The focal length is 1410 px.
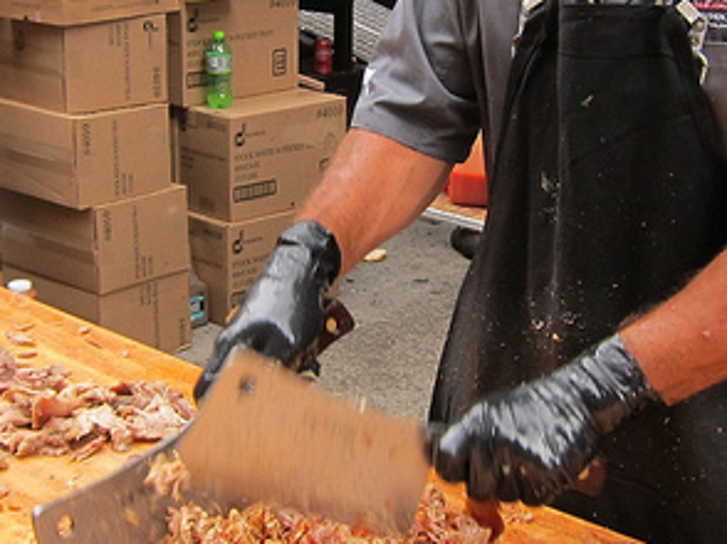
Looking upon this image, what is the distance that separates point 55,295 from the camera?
574 centimetres

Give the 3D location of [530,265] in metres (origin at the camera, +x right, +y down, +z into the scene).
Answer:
(0.28, -0.01, 2.38)

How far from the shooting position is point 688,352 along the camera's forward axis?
1998 millimetres

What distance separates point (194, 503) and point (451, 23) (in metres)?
0.97

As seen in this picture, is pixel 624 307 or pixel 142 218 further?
pixel 142 218

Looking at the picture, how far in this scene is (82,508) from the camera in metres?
1.87

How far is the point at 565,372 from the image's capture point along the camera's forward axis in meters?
1.98

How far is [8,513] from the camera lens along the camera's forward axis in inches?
88.1

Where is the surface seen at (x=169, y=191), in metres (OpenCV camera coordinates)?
(-0.79, -0.33, 5.69)

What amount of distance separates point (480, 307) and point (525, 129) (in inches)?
13.7

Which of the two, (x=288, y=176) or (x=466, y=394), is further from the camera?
(x=288, y=176)

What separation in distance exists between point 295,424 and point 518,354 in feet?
2.00

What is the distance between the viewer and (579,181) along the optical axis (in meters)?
2.23

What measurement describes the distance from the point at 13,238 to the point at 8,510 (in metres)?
3.72

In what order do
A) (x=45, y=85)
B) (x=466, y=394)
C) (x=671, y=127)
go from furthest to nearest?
(x=45, y=85) > (x=466, y=394) > (x=671, y=127)

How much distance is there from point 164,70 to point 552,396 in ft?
12.9

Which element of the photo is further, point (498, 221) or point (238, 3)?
point (238, 3)

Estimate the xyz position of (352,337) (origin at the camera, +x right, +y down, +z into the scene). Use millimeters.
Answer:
(-48, 274, 6007)

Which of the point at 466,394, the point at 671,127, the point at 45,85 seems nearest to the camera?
the point at 671,127

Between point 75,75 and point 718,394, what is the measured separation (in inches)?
141

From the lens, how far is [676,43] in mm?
2105

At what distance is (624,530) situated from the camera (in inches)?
94.5

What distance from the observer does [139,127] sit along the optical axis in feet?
18.1
